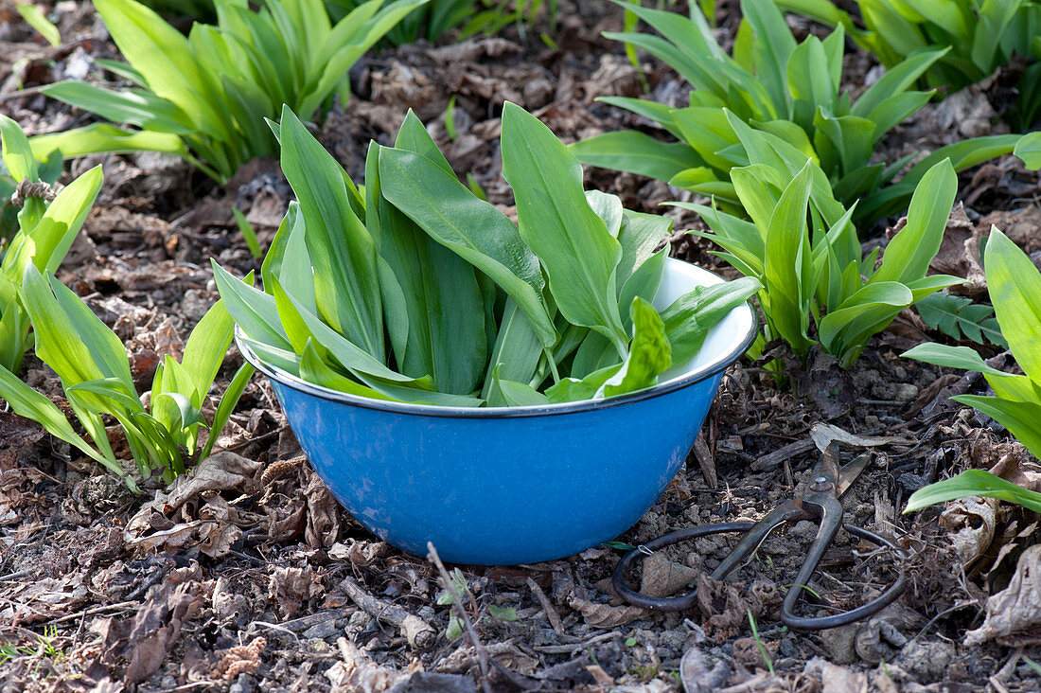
**Taking depth into account, what's the distance between the dead leaf fragment near [197, 508] and the metal scissors near [755, 535]? Use mm.**
285 mm

**What gripper opening do I need for the dead leaf fragment near [197, 508]? Use mm.**
46 mm

**What is the maximum extent of the bowl rim near [509, 412]? Use mm.**
209 mm

